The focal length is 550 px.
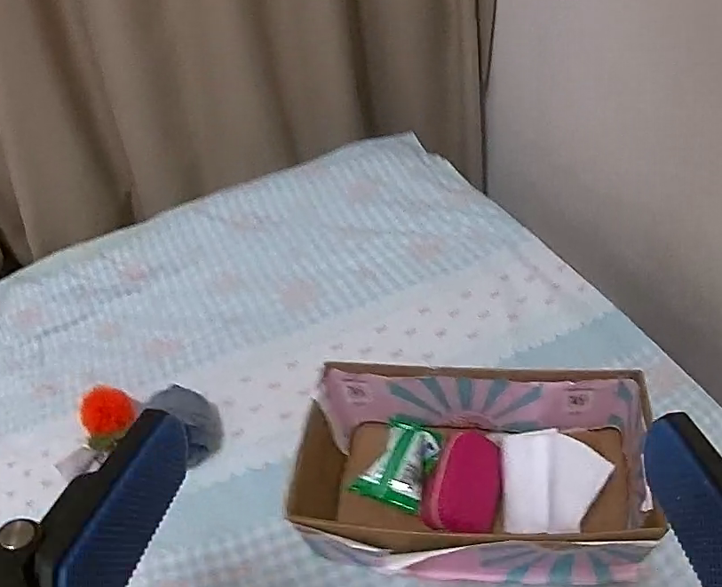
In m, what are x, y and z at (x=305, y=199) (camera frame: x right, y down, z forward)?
(-0.090, -0.149, 0.859)

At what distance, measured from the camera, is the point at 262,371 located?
67.0 centimetres

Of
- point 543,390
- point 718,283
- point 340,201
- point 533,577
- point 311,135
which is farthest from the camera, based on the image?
point 311,135

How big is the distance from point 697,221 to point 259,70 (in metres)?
0.748

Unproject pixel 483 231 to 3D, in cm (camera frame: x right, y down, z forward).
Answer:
(18.2, -9.2, 79.4)

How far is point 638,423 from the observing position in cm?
44.9

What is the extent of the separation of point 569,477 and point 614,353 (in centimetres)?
23.1

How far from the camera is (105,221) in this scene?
97.0 centimetres

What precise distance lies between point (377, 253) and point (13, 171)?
65.8cm

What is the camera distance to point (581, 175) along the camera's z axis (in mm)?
828

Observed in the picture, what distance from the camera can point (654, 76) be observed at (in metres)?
0.599

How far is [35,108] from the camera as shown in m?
0.770

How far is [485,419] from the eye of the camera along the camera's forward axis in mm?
537

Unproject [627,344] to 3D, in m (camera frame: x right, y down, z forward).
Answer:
(0.328, 0.067, 0.617)

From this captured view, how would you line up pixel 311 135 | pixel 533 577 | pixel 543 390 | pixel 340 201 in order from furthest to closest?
1. pixel 311 135
2. pixel 340 201
3. pixel 543 390
4. pixel 533 577

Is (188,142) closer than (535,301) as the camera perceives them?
No

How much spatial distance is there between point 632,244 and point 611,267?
7.8 centimetres

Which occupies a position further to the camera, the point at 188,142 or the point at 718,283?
the point at 188,142

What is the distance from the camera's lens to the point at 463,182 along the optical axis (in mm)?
877

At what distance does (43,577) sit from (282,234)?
0.778 meters

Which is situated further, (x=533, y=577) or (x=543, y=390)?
(x=543, y=390)

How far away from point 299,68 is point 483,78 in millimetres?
353

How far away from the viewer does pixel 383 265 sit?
30.31 inches
